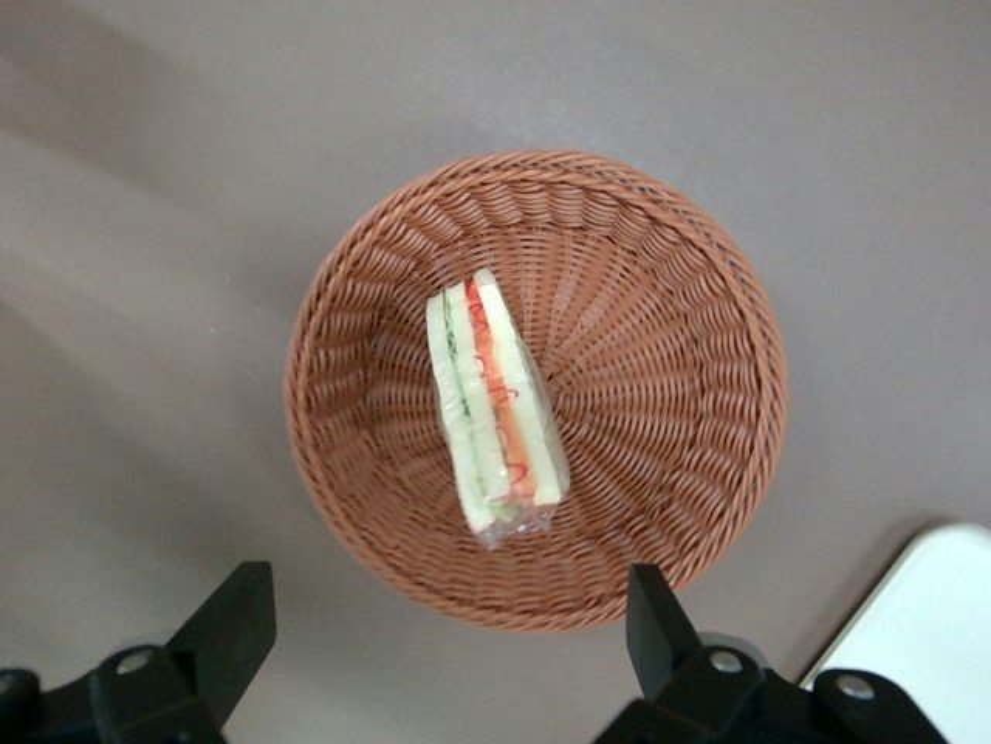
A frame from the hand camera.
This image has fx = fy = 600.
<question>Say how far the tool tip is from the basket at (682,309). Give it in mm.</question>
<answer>263 mm</answer>
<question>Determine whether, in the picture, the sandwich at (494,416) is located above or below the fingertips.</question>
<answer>above</answer>
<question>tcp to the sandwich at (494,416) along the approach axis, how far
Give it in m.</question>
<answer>0.148 m</answer>
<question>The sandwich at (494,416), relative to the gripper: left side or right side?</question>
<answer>right</answer>
